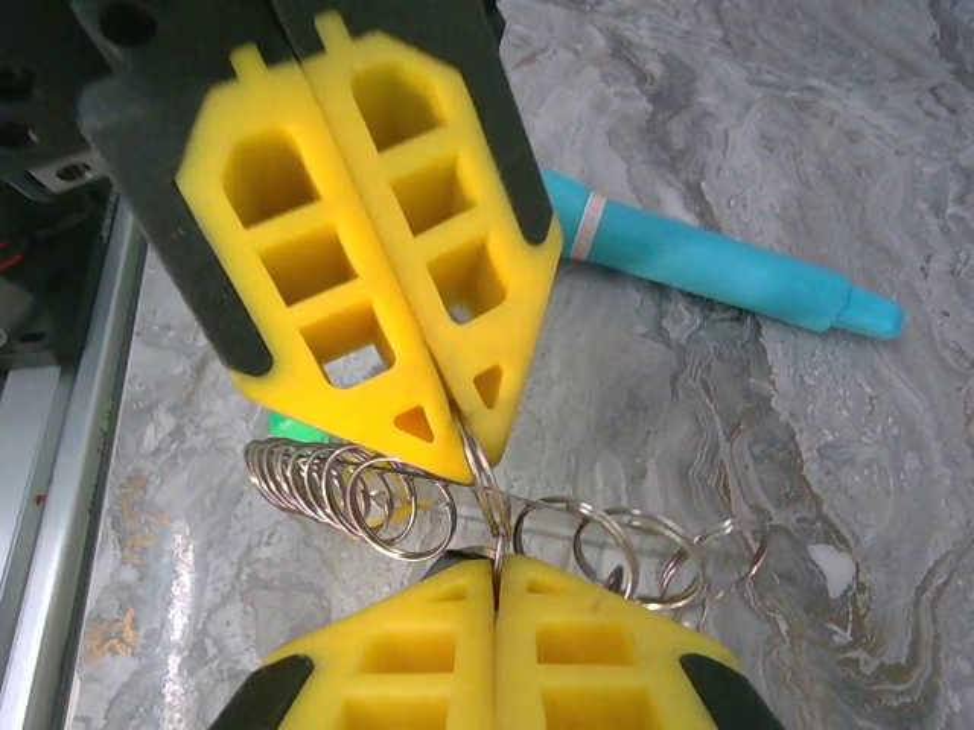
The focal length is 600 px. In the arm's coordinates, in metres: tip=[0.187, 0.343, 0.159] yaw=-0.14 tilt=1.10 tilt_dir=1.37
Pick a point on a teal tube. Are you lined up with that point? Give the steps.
Teal tube: at (627, 239)
Where the gripper would land if lowered vertically: (456, 715)
Gap right in the picture ≈ 0.084 m
Gap up in the picture ≈ 0.209 m
Picture right, in the arm's axes = (cos(yaw), sin(yaw)) = (cos(-0.14), sin(-0.14)) = (0.990, -0.140)
Picture up, in the arm's axes = (-sin(yaw), cos(yaw)) = (0.140, 0.990)
Move = gap right × picture right + gap up × picture up = 0.084 × (0.990, -0.140) + 0.209 × (0.140, 0.990) = (0.112, 0.195) m
Goal = tip + move = (0.187, 0.343) + (0.112, 0.195) = (0.299, 0.538) m
Distance to move = √(0.112² + 0.195²) = 0.225 m
Lined up (within 0.02 m)? 0.225 ≥ 0.02, so no
